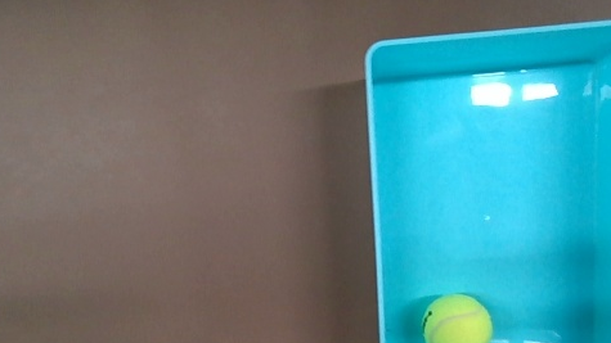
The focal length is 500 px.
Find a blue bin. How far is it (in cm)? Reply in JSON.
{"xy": [521, 141], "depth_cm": 48.8}
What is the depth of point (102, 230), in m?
0.525
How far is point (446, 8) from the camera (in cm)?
47.1
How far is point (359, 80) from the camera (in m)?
0.486
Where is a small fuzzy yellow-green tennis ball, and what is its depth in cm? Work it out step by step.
Pixel: (455, 320)
Edges: (422, 328), (492, 328)
Apparent span = 492 - 422 = 70 px
Real span: about 6.3 cm
Distance from the camera = focal length * real span / apparent span = 500 * 6.3 / 70 = 45.0 cm
